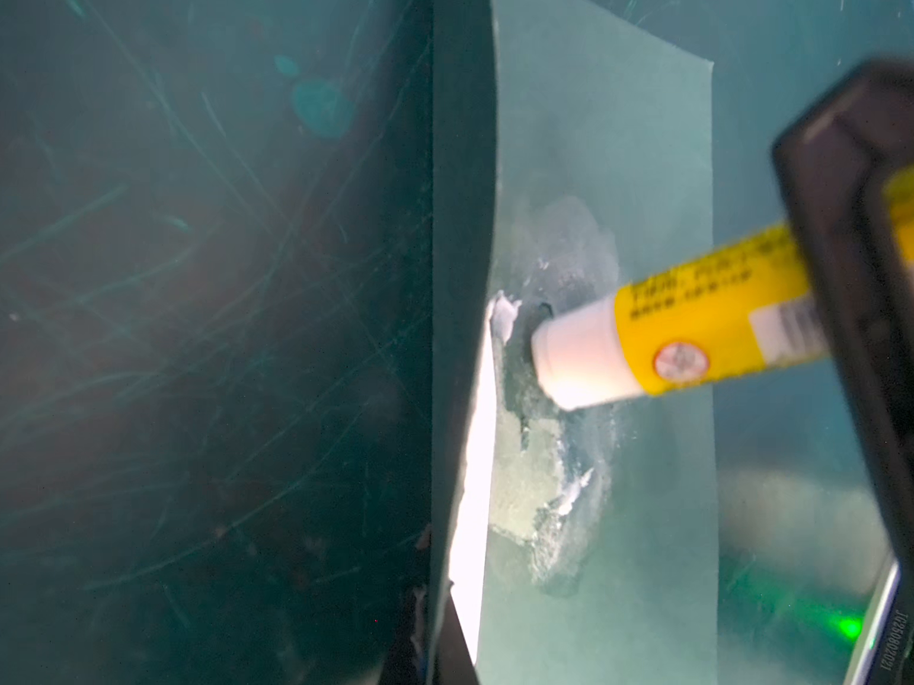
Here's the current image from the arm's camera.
**In the direction the gripper is pointing, how far off is the green envelope seen at (635,132)? A rough figure will do.**
Around 8 cm to go.

**With a tolerance of 5 cm, is the gripper pointed at the green envelope seen at (635,132)?**
No.

